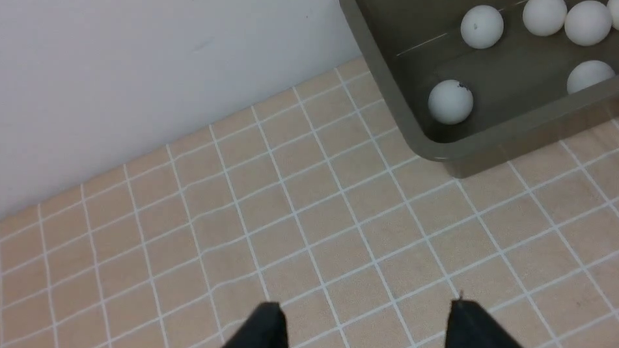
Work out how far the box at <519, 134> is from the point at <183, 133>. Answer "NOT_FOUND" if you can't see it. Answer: 14.2 in.
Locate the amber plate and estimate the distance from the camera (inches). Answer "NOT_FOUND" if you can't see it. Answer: NOT_FOUND
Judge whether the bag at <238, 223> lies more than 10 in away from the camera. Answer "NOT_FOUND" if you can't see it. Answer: NOT_FOUND
